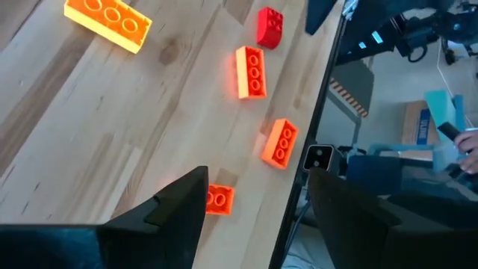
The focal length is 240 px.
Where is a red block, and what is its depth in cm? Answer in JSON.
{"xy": [271, 18], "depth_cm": 33.6}
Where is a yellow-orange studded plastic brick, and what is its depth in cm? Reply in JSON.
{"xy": [107, 16], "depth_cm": 21.4}
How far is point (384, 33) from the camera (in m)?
0.597
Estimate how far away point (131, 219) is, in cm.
6.1
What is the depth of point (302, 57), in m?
0.403
